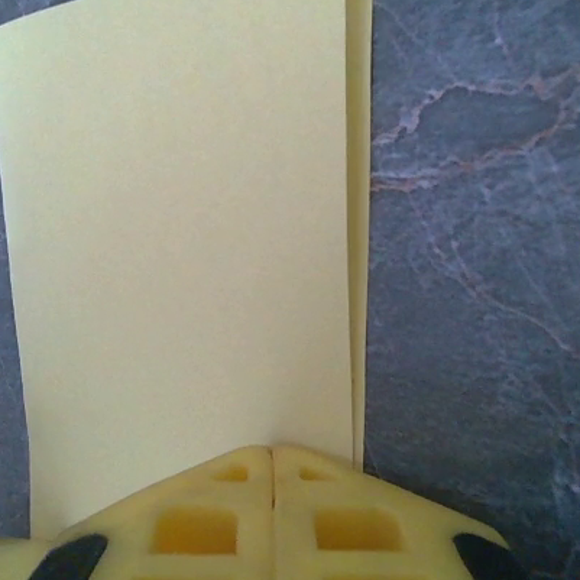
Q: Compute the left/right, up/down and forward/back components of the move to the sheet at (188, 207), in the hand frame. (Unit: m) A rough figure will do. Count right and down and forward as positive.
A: (-0.01, -0.05, 0.00)
